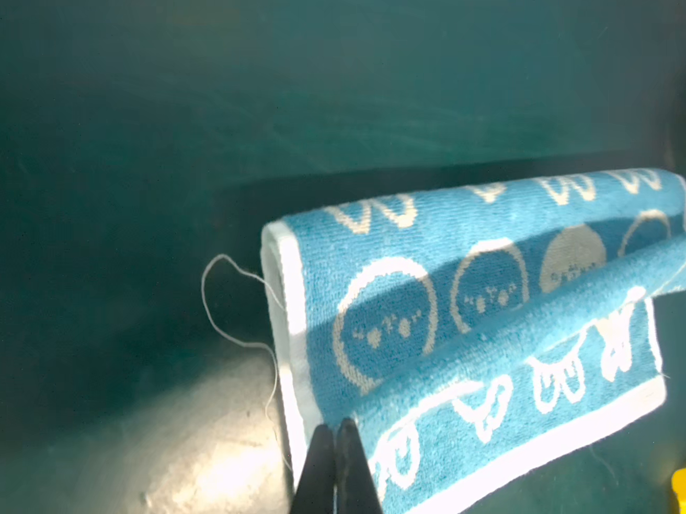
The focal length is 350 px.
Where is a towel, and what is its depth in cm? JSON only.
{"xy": [464, 323], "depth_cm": 14.1}
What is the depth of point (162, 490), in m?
0.12
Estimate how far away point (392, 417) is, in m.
0.11
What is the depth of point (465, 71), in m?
0.18
